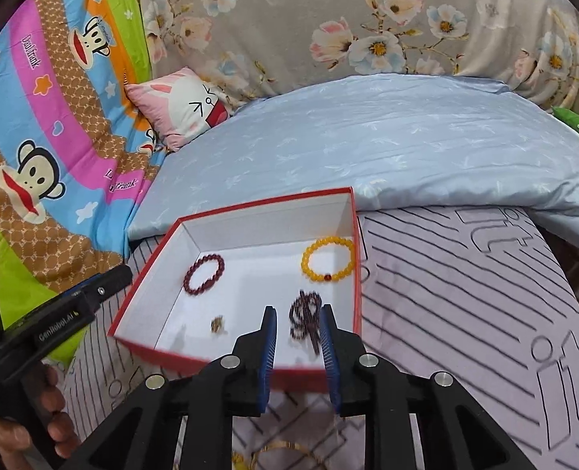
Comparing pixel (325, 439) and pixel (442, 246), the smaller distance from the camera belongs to pixel (325, 439).
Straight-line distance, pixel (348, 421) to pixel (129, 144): 34.4 inches.
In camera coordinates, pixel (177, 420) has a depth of 2.3 inches.
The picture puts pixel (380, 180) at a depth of 11.5 inches.
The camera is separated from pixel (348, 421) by 5.4 inches.
